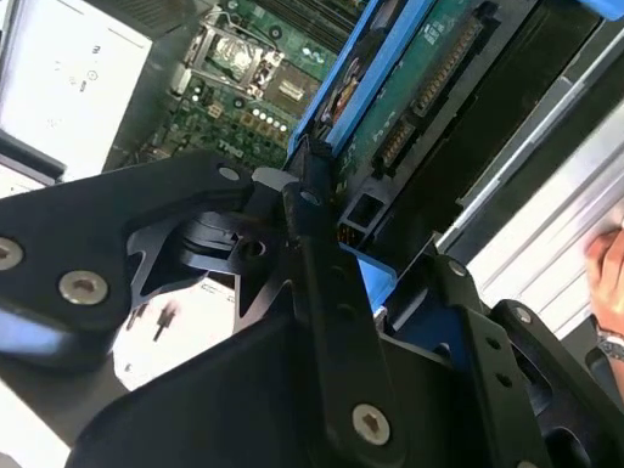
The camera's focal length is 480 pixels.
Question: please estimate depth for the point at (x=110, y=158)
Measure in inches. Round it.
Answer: Maybe 14in.

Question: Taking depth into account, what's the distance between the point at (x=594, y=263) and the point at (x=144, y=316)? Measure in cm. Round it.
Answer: 54cm

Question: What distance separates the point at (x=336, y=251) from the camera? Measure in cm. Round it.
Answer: Roughly 10cm from the viewpoint.

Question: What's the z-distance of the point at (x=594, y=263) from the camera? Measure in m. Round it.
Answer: About 0.52m from the camera.

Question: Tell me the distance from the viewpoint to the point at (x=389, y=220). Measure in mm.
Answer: I'd say 128mm.

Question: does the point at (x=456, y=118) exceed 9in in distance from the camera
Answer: no

